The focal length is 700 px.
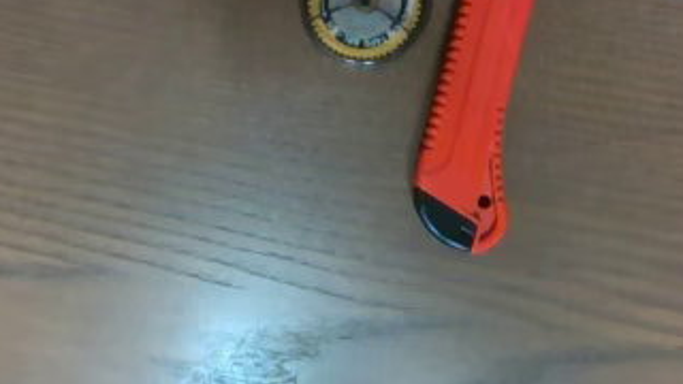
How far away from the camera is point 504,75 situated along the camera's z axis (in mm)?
262

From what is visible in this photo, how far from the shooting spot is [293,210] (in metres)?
0.276

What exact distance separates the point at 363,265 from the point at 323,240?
0.76 inches

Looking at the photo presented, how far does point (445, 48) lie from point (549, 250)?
0.089 m

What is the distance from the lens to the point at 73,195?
0.893ft

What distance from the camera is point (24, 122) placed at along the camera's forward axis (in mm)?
268

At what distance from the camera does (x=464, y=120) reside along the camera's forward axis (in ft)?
0.857

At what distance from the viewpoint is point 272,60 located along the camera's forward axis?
270 millimetres

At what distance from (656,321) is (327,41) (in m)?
0.171

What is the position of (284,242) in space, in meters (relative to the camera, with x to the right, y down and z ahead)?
(-0.023, 0.020, 0.278)

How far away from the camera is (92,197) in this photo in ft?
0.895

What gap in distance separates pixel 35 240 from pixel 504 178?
0.190 m

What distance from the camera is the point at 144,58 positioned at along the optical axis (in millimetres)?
267

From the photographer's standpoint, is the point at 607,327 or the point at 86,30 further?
the point at 607,327

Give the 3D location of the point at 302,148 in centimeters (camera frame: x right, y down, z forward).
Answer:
(-1.6, -1.7, 27.4)

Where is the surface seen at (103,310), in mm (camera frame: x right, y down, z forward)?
(-100, 49, 278)

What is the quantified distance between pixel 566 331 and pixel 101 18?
8.74 inches

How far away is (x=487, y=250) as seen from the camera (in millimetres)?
282

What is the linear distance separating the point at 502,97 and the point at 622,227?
0.240 feet
